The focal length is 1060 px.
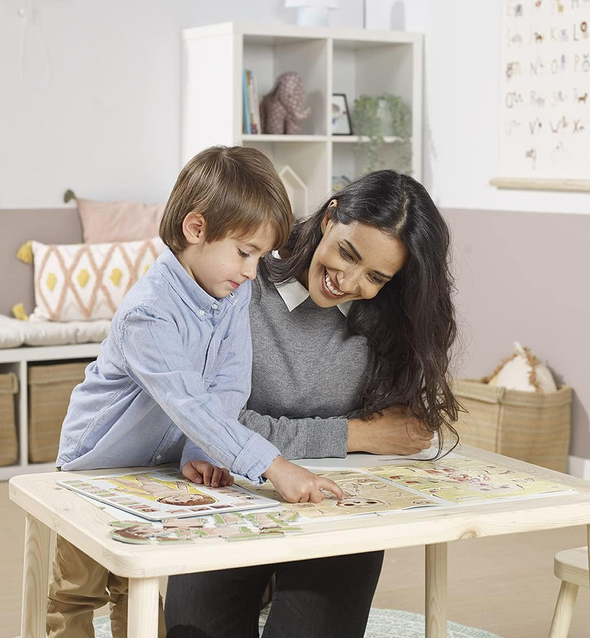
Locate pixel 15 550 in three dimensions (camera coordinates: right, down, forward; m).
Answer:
(-0.78, 0.64, 2.93)

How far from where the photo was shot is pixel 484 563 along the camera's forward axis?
9.55ft

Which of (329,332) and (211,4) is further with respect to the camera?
(211,4)

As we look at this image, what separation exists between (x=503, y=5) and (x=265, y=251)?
268 centimetres

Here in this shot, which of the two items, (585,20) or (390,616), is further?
(585,20)

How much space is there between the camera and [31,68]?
4.11 m

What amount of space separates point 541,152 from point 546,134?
64mm

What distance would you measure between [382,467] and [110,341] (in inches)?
18.0

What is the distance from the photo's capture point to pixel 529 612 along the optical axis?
2557mm

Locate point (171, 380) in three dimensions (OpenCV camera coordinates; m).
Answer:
(-0.16, 0.08, 1.40)

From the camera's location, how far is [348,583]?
1.56 meters

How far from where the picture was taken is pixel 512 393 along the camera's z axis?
3.57 meters

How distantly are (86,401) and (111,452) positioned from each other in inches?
3.7

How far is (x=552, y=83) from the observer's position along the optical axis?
3697mm

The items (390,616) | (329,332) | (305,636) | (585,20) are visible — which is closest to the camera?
(305,636)

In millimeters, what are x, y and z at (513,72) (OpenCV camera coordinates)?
(801, -902, 3875)

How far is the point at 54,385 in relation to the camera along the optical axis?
12.3ft

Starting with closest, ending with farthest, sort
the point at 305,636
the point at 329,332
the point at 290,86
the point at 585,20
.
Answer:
the point at 305,636
the point at 329,332
the point at 585,20
the point at 290,86

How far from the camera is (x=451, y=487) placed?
58.5 inches

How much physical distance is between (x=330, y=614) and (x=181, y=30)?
3.33m

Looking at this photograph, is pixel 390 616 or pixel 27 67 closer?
pixel 390 616

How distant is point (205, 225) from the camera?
1521 mm

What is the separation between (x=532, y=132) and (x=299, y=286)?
2.14 metres
